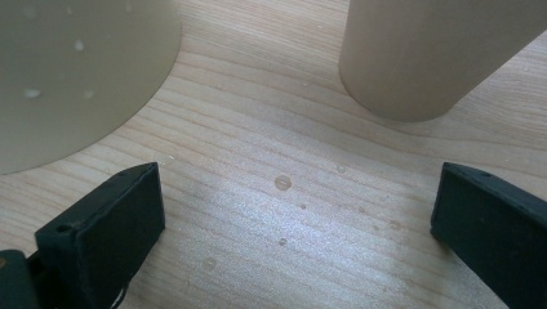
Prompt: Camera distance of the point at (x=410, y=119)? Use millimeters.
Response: Around 113 mm

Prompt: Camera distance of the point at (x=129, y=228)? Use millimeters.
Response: Around 68 mm

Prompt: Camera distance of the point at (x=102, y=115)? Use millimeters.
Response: Around 105 mm

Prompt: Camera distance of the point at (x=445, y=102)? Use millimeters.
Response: Around 103 mm

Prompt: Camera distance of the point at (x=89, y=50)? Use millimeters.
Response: Around 88 mm

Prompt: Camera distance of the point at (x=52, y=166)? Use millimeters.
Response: Around 108 mm

